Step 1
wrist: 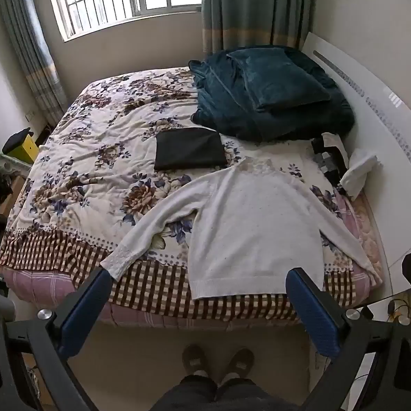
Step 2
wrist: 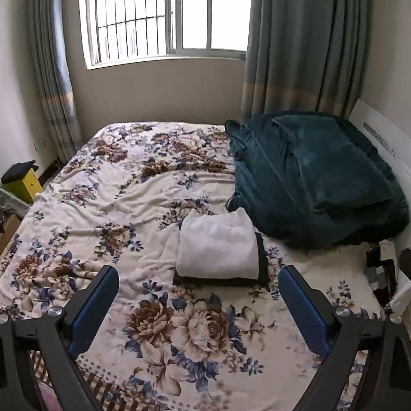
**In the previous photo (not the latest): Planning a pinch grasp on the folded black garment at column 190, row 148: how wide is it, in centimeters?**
30.0

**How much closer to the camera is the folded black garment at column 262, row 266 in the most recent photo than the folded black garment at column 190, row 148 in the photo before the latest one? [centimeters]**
25.1

